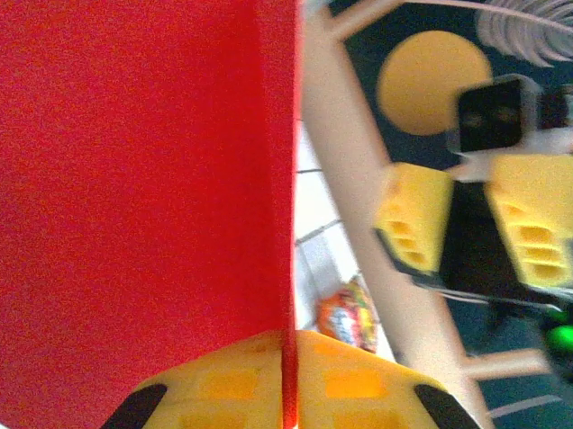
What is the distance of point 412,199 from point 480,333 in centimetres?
61.8

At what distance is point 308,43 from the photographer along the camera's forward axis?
2.331ft

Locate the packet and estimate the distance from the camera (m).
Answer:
[349, 317], 0.498 m

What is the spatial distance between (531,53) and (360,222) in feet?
1.294

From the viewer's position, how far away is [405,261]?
0.195 metres

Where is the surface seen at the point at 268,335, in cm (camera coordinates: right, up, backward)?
(-0.4, -2.9, -8.5)

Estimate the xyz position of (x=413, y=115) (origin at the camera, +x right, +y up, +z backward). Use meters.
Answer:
(0.234, 0.181, -0.653)

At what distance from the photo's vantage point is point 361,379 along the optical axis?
0.071m

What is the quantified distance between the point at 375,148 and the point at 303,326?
39.1 cm

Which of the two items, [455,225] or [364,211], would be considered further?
[364,211]

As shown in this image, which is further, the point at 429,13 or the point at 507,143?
the point at 429,13

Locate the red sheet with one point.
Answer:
(133, 179)

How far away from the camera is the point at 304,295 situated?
0.463 metres

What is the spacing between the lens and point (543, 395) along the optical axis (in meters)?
0.628

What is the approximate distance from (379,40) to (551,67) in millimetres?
280

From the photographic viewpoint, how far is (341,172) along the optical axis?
714 millimetres

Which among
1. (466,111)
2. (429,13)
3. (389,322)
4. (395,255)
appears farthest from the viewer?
(389,322)

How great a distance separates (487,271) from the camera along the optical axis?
19.1cm

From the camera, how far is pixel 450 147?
636 millimetres
